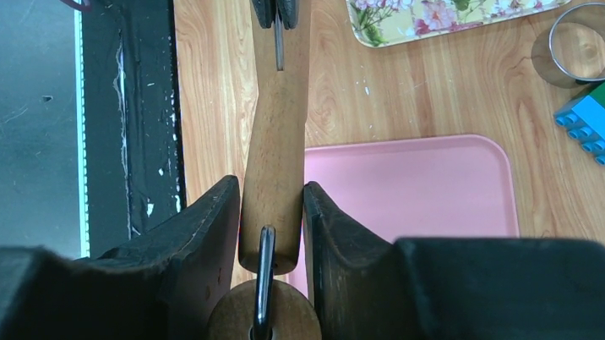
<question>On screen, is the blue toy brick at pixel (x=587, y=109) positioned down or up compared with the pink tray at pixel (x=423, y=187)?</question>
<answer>Up</answer>
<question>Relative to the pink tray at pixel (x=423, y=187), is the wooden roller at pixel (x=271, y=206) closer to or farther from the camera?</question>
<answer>Closer</answer>
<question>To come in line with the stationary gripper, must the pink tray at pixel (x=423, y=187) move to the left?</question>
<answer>Yes</answer>
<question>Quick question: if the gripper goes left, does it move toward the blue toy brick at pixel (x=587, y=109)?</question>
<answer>No</answer>
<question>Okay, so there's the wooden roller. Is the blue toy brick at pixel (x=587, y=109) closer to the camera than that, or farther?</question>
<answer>Farther</answer>
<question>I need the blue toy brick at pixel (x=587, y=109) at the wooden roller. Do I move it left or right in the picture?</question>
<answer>Left</answer>
